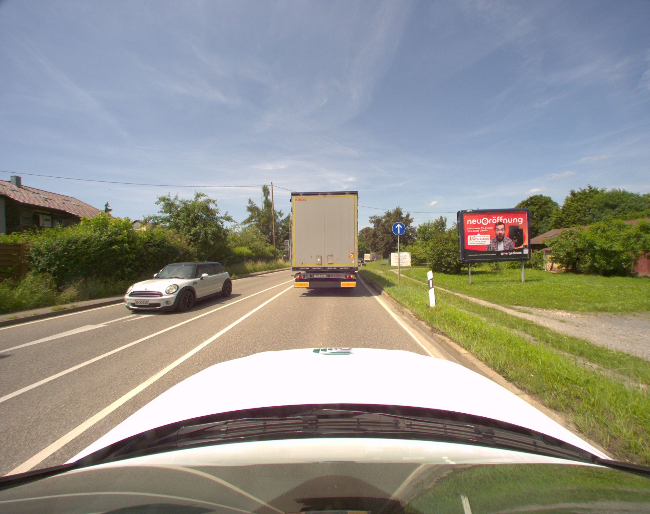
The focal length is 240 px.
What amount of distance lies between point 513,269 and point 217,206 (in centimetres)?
2519

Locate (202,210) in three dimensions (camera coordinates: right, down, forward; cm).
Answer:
(-943, -330, 1807)

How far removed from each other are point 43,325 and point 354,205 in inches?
360

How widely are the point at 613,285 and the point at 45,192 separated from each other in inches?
1996

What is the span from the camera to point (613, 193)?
34897mm

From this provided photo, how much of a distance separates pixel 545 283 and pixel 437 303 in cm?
1025

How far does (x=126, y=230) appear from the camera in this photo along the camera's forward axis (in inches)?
424

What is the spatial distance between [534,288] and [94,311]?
17012 mm

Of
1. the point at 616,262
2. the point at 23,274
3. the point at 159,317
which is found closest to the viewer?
the point at 159,317

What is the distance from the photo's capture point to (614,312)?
7.47 metres

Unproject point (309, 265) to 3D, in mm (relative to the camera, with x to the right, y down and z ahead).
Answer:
(-752, 375, 9299)

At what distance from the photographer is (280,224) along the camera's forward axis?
40.4m

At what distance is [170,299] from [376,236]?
39726 mm

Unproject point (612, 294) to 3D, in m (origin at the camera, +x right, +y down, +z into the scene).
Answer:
(10.88, 1.47, 9.37)

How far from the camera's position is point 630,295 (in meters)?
9.07

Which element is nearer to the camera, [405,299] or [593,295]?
[405,299]

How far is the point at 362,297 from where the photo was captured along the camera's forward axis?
9.09 m

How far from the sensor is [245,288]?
12067 mm

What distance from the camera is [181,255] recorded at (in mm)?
14460

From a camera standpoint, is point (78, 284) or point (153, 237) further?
point (153, 237)

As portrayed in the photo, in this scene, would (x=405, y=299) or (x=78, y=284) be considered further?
(x=78, y=284)

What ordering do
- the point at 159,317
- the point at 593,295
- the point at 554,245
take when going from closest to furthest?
the point at 159,317 → the point at 593,295 → the point at 554,245

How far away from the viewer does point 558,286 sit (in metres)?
11.1
